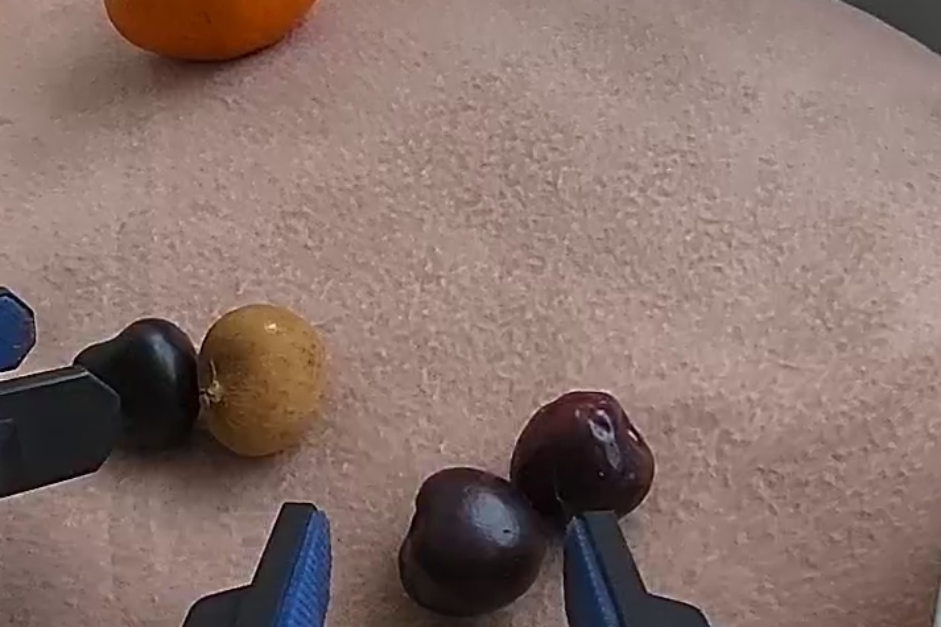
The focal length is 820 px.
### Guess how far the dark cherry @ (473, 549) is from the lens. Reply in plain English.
In this image, the depth of the dark cherry @ (473, 549) is roughly 12.5cm.

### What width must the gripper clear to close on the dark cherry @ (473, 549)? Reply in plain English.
The width across the dark cherry @ (473, 549) works out to 2.2cm.

